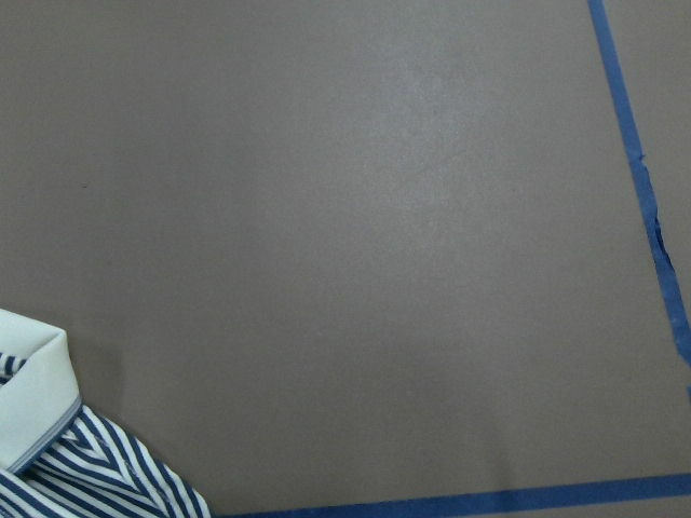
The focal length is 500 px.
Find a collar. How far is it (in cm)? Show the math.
Location: (39, 398)
Opposite edges: (40, 322), (40, 453)
Size in pixels = 453 − 322 = 131 px
True size ≈ 6.5 cm
Depth = focal length × true size ÷ size in pixels = 500 × 6.5 ÷ 131 = 24.8 cm
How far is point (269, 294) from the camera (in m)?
0.274
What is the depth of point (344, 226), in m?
0.285
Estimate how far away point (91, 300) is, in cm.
27.4
